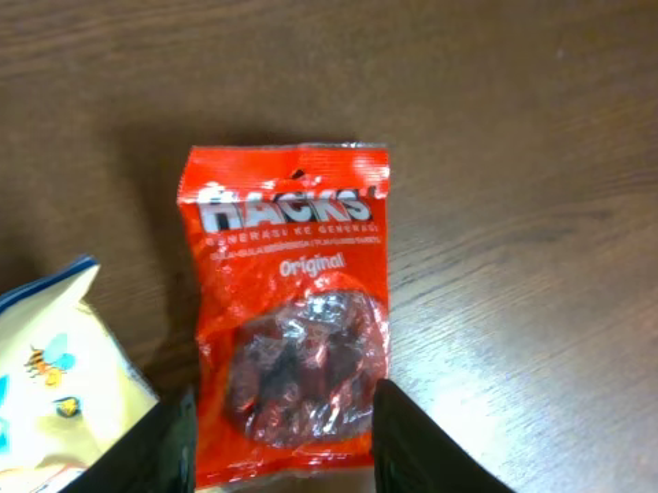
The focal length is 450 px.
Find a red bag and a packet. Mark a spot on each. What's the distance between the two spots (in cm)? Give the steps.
Red bag: at (281, 204), depth ~ 19.7 cm
Packet: at (14, 404), depth ~ 14.7 cm
Offset across the image ~ 11.4 cm
Depth offset = 19.7 - 14.7 = 5.0 cm
Total distance = sqrt(offset across the image**2 + depth offset**2) = sqrt(11.4**2 + 5.0**2) = 12.4 cm
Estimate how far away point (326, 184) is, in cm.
20.2
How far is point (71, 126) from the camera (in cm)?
20.5
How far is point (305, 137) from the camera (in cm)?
23.8
